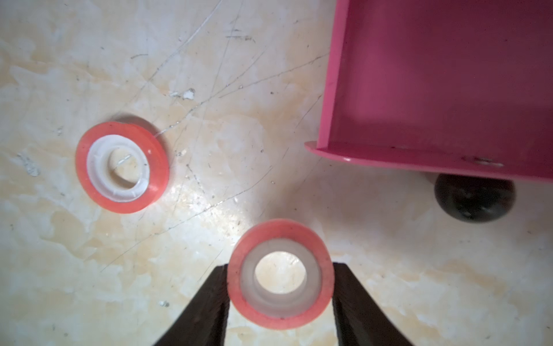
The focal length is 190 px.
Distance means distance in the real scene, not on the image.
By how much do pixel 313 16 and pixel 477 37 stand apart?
8.7 cm

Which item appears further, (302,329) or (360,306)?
(302,329)

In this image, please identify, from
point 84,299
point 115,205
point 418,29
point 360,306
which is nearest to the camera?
point 360,306

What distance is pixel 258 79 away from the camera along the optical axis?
11.8cm

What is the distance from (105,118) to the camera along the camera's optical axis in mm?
123

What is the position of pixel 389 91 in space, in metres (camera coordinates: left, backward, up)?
(-0.064, -0.112, 0.042)

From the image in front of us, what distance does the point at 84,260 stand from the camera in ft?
0.46

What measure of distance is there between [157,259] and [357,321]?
0.14m

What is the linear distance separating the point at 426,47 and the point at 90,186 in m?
0.21

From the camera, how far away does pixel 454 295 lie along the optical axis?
0.14 meters

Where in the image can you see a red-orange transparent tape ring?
[280,274]

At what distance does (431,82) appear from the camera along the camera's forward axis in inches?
4.28

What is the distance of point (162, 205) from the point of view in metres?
0.13

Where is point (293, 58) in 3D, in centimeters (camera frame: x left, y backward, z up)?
(-0.9, -11.6, 6.2)

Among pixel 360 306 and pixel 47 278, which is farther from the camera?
pixel 47 278

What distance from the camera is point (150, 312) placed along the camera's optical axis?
0.15m

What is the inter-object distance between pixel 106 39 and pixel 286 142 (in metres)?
0.12

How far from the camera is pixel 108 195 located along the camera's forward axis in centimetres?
12.4
